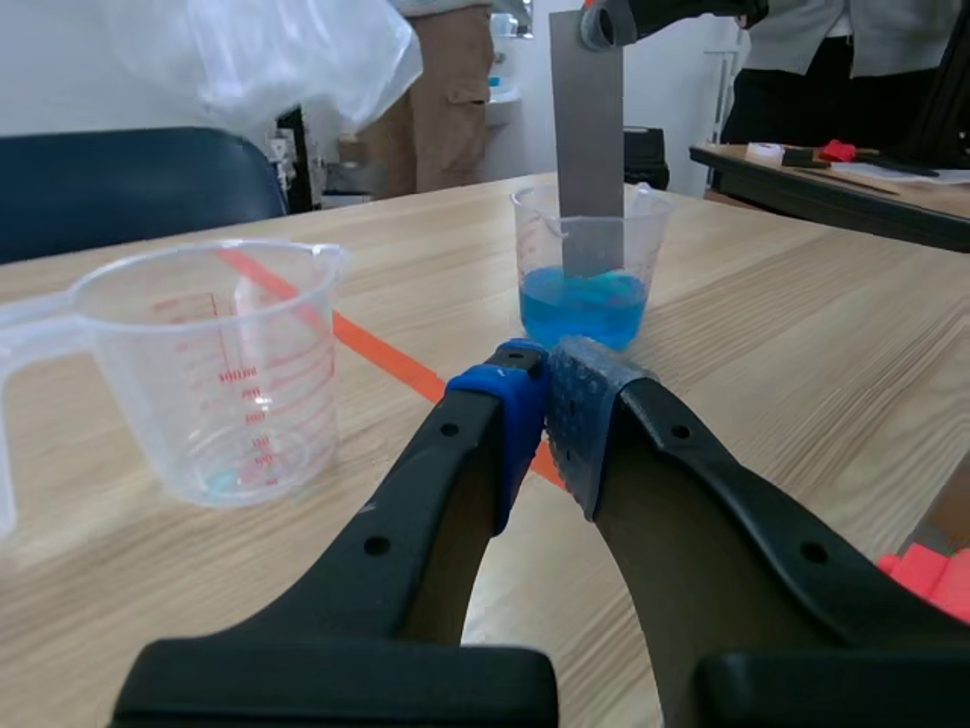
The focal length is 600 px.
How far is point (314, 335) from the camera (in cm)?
21.8
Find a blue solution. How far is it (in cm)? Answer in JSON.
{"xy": [600, 307], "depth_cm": 34.1}
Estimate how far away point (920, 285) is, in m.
0.493
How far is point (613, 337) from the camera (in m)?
0.355
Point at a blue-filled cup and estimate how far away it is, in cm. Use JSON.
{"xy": [584, 266], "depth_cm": 32.7}
